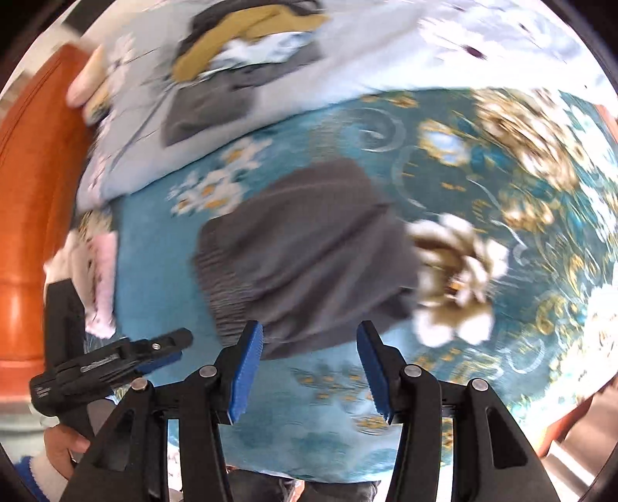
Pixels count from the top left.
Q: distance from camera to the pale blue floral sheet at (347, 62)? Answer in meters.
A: The depth is 0.276 m.
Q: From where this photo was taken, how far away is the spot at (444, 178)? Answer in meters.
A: 0.261 m, roughly.
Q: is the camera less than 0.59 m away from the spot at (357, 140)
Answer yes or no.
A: yes
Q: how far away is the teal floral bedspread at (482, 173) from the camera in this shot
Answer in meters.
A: Roughly 0.243 m from the viewpoint.
